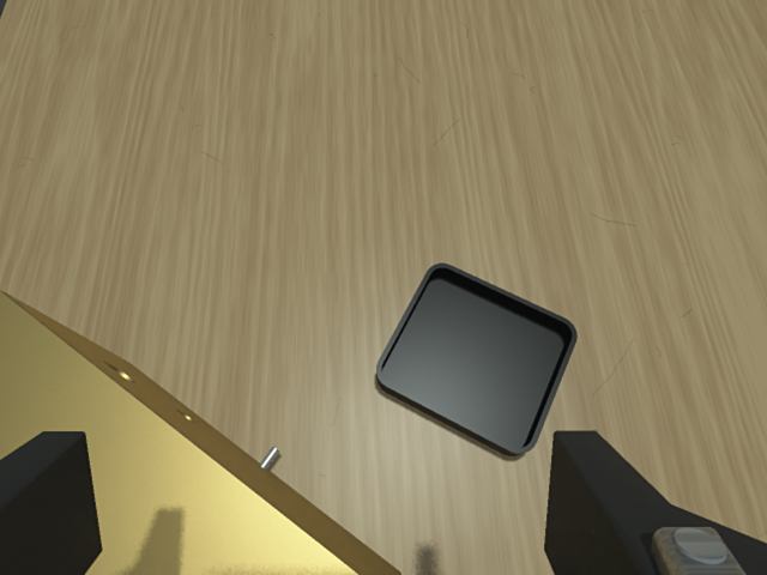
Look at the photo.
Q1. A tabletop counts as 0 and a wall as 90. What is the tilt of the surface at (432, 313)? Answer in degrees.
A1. 0 degrees

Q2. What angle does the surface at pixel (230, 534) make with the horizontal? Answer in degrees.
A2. 0 degrees

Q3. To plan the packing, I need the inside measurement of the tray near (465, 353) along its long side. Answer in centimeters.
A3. 7.3 cm

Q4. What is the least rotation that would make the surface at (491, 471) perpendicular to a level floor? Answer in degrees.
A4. 90 degrees

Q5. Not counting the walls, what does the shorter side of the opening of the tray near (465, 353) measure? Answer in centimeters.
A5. 6.4 cm

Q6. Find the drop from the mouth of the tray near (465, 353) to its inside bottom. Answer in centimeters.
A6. 1.2 cm

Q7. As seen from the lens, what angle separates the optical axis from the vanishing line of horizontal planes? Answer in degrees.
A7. 67 degrees

